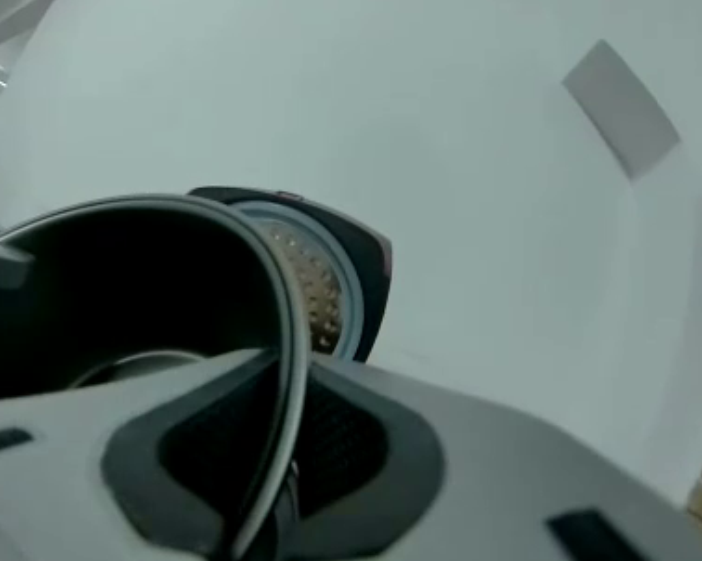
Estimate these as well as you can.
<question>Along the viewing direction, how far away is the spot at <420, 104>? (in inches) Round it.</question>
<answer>18 inches</answer>
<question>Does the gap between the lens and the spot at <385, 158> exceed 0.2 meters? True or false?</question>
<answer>True</answer>
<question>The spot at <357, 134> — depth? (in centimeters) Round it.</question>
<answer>46 centimeters</answer>
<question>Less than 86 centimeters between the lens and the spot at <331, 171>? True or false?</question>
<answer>True</answer>
